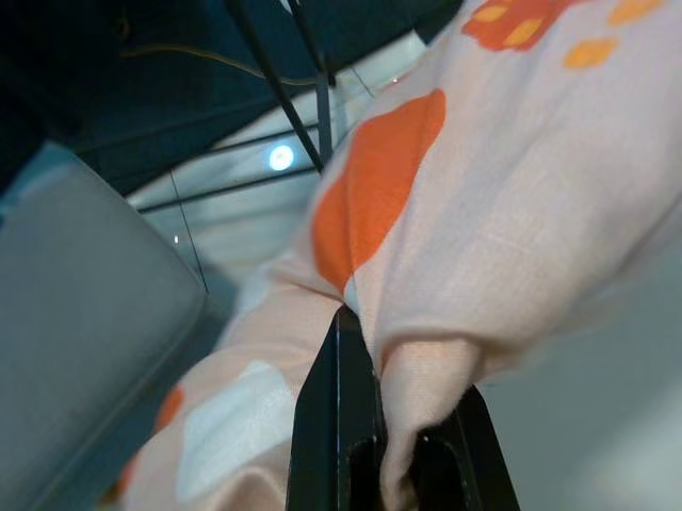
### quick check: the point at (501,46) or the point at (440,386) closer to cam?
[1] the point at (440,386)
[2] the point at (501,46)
[1]

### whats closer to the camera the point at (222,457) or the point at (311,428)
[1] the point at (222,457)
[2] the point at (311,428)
[2]

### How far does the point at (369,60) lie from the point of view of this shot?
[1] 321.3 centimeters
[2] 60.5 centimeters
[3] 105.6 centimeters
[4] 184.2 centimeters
[3]

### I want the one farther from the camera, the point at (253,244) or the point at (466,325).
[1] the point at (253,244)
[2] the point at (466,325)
[1]

